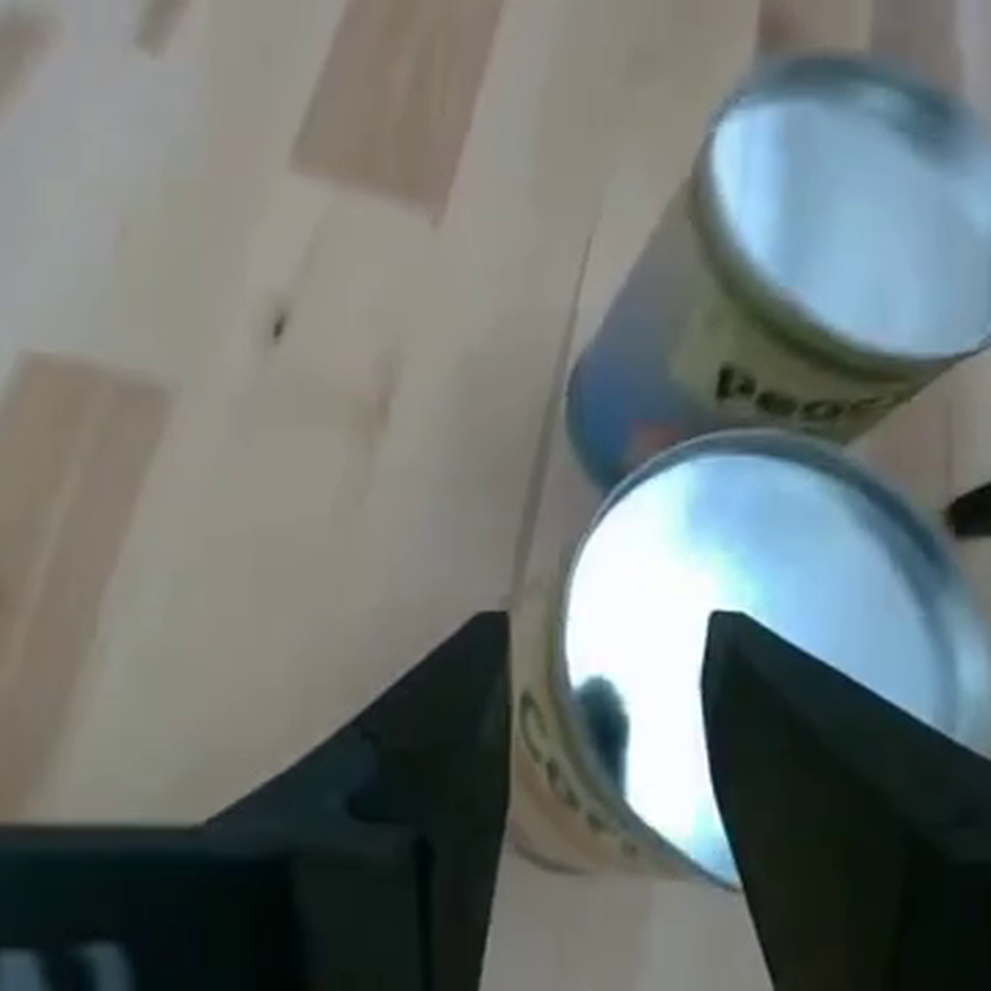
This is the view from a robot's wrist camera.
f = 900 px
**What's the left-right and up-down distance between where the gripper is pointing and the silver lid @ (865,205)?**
49 millimeters to the right, then 50 millimeters up.

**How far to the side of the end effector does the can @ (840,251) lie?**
42 millimeters to the right.

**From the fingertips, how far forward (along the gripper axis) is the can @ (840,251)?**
Approx. 63 millimeters.

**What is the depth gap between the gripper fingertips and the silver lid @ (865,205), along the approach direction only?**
Approx. 71 millimeters.

